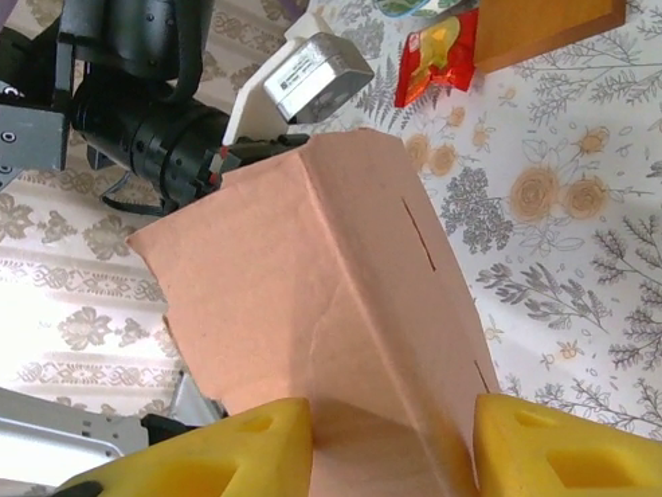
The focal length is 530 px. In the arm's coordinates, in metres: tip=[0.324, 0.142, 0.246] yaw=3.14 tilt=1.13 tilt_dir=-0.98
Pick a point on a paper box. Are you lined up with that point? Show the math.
Paper box: pixel (309, 277)
Where the gripper would land, going straight down: (393, 419)
Error right in the image ≈ 0.003 m
Error up in the image ≈ 0.022 m
Image right, in the arm's axes = (cos(yaw), sin(yaw)) = (cos(3.14), sin(3.14)) = (-1.000, 0.002)
Image up, in the arm's axes = (-sin(yaw), cos(yaw)) = (-0.002, -1.000)
Move = error right * image right + error up * image up = 0.003 * (-1.000, 0.002) + 0.022 * (-0.002, -1.000) = (-0.003, -0.022) m
Target = tip + move = (0.324, 0.142) + (-0.003, -0.022) = (0.321, 0.120) m
Distance to move = sqrt((-0.003)^2 + (-0.022)^2) = 0.022 m
Lined up (within 0.02 m)? 0.022 >= 0.02, so no
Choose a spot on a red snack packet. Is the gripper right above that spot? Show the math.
Red snack packet: pixel (438, 55)
Where the gripper would land, going straight down: (393, 419)
Error right in the image ≈ -0.169 m, ignoring height (the point only appears right of the landing spot because of the viewpoint)
Error up in the image ≈ 0.309 m
Image right, in the arm's axes = (cos(yaw), sin(yaw)) = (cos(3.14), sin(3.14)) = (-1.000, 0.002)
Image up, in the arm's axes = (-sin(yaw), cos(yaw)) = (-0.002, -1.000)
Move = error right * image right + error up * image up = -0.169 * (-1.000, 0.002) + 0.309 * (-0.002, -1.000) = (0.168, -0.309) m
Target = tip + move = (0.324, 0.142) + (0.168, -0.309) = (0.492, -0.167) m
Distance to move = sqrt(0.168^2 + (-0.309)^2) = 0.352 m
Lined up (within 0.02 m)? 0.352 >= 0.02, so no
